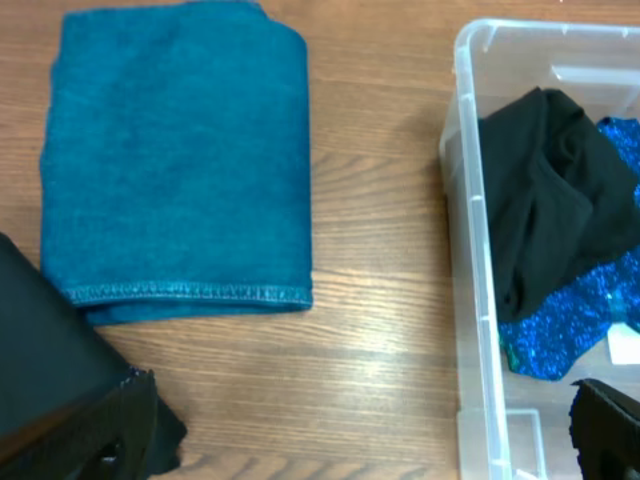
- Estimate the distance between the camera and the point at (x=304, y=375).
- 375 millimeters
- So how far is the point at (x=407, y=106) from the point at (x=430, y=262)?
- 173 millimeters
- Depth-wise, which is further back, the point at (x=407, y=106) or the point at (x=512, y=191)?
- the point at (x=407, y=106)
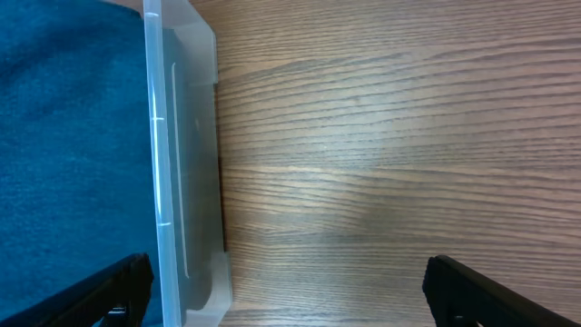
- Estimate the distance between the camera and the point at (x=396, y=298).
- 311 millimeters
- So how far is the point at (x=396, y=298) from the point at (x=47, y=151)?
- 369 millimeters
